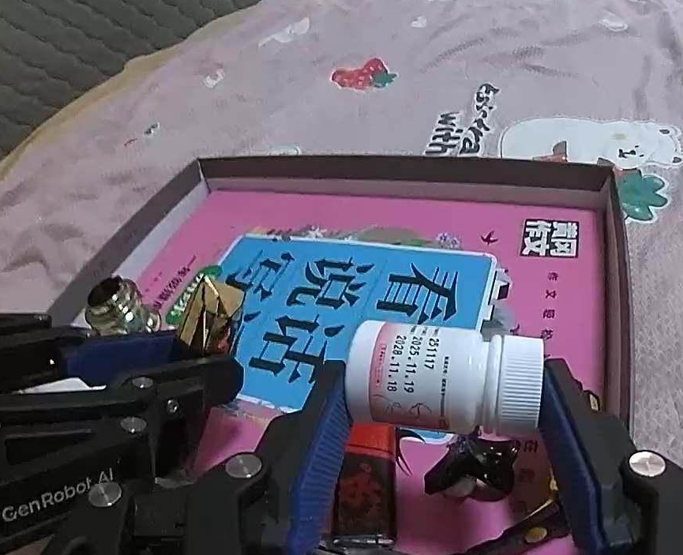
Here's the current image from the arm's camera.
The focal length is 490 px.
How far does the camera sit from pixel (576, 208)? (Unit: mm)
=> About 260 millimeters from the camera.
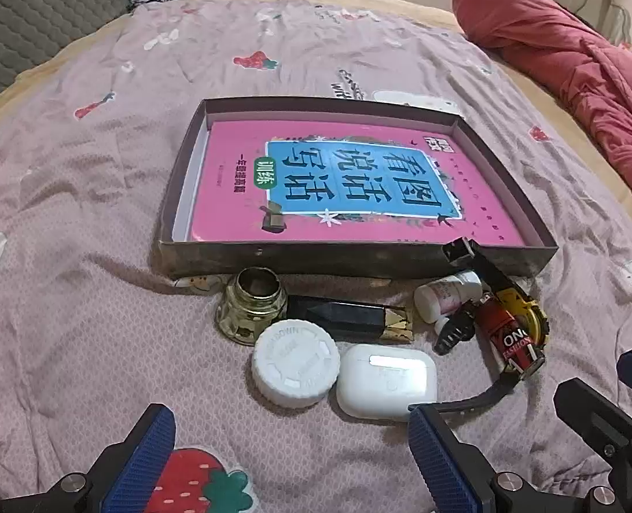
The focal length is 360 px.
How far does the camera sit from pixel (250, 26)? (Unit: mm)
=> About 639 millimeters from the camera.
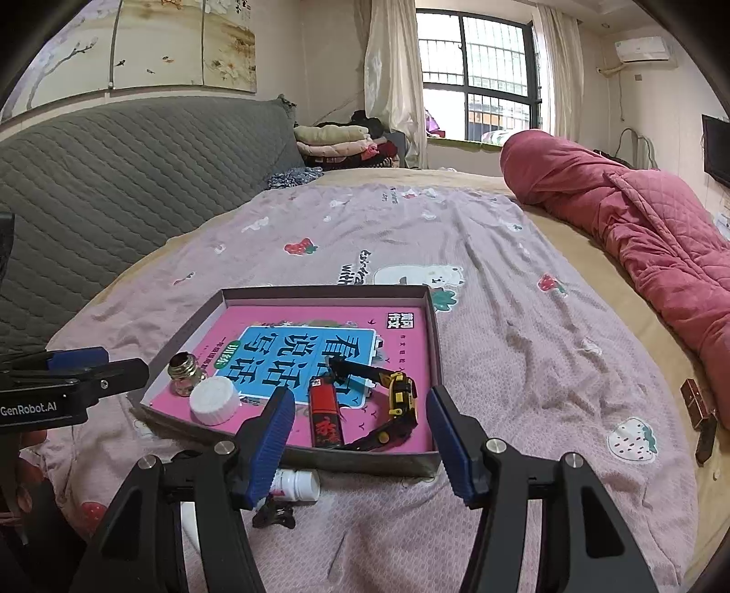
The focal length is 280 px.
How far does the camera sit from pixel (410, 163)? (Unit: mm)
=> About 2357 millimeters from the camera.
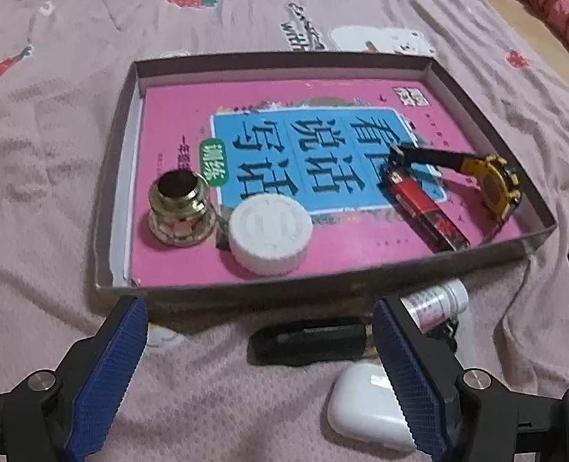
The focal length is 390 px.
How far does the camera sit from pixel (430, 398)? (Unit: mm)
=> About 76 millimeters from the camera.
